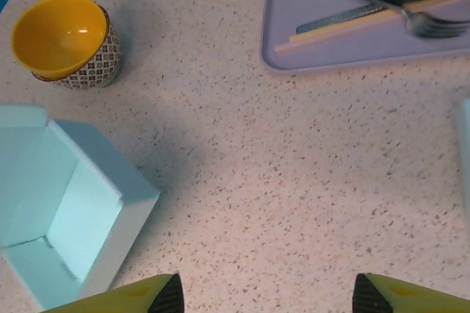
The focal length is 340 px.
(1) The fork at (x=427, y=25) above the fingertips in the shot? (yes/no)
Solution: Yes
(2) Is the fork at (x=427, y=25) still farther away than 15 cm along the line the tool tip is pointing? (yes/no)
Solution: Yes
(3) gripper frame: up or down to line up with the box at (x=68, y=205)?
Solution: Down
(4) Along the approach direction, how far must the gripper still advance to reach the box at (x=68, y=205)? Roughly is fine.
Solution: 9 in
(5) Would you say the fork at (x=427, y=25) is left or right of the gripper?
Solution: Right
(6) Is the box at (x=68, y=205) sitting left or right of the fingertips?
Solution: Left
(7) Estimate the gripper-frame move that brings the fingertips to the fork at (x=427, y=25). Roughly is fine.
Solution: Right 6 in, up 2 in, forward 11 in
